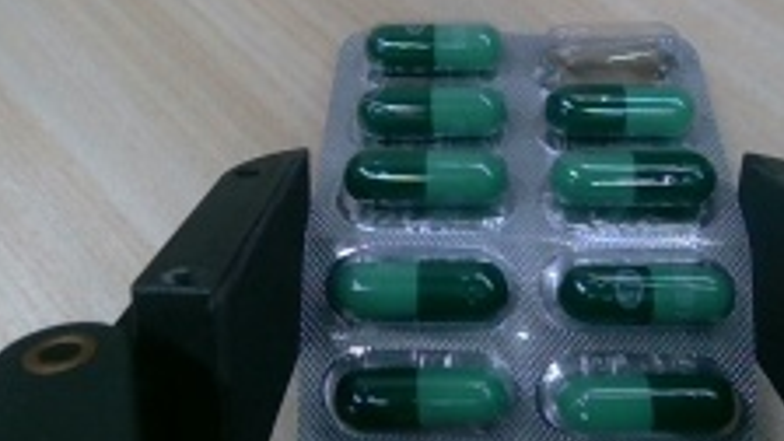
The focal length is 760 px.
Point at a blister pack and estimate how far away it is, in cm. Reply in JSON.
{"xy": [526, 362], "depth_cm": 8.1}
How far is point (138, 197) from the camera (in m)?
0.12
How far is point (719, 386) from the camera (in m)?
0.08
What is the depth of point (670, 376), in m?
0.08
